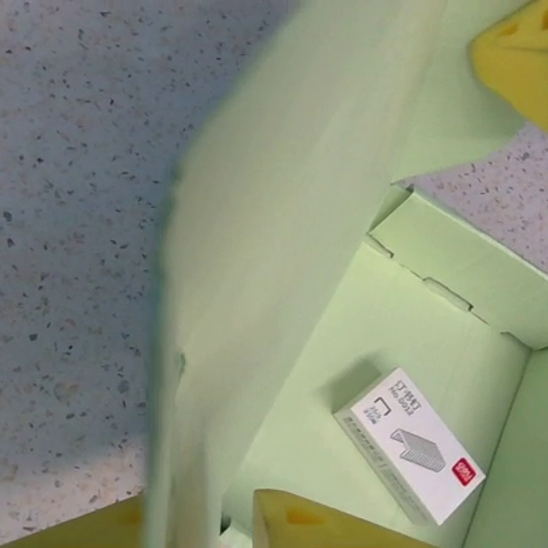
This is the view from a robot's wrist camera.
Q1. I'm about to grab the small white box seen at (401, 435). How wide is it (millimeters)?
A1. ~33 millimeters

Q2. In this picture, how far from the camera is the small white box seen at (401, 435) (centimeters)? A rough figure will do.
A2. ~20 centimeters

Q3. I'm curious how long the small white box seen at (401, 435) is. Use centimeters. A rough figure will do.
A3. ~5 centimeters

